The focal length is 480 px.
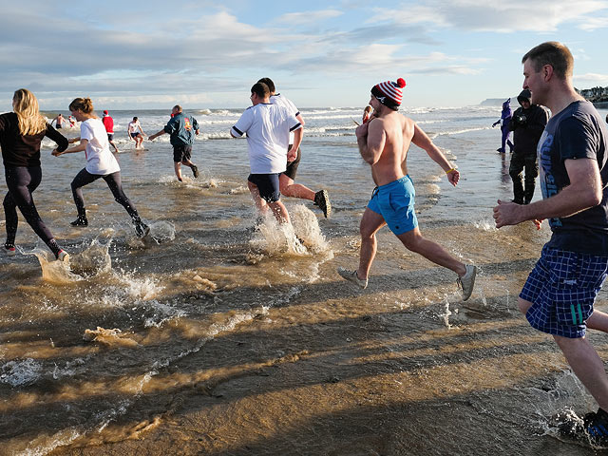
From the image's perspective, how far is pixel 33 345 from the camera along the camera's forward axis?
3771mm

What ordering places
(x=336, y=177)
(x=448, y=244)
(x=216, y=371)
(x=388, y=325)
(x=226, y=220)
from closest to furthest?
(x=216, y=371) < (x=388, y=325) < (x=448, y=244) < (x=226, y=220) < (x=336, y=177)

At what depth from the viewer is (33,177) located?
5.78 metres

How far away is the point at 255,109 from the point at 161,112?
242 feet

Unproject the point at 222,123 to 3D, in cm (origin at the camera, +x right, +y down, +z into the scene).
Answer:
(-788, -1009, 4659)

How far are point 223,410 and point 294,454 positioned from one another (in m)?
0.59

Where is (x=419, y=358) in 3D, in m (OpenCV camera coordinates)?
(0.84, 0.95, 3.50)

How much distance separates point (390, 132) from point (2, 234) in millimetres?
6055

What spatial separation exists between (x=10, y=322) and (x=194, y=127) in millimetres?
10813

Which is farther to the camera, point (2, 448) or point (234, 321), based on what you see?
point (234, 321)

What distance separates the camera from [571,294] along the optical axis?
2533 millimetres

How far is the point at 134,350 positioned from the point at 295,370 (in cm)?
129

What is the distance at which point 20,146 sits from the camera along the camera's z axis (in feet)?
18.2

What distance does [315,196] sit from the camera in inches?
291

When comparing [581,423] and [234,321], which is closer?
[581,423]

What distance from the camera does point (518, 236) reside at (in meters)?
6.77

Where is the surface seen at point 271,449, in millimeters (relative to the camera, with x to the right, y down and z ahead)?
(-176, 1189, 2574)

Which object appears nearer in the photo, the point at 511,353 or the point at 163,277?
the point at 511,353

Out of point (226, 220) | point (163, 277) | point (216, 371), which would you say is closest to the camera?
point (216, 371)

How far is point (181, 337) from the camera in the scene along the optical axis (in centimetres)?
386

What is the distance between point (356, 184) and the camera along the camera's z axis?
38.4 feet

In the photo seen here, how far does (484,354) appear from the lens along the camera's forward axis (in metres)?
3.54

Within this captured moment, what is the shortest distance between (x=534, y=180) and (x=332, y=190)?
4.31 metres
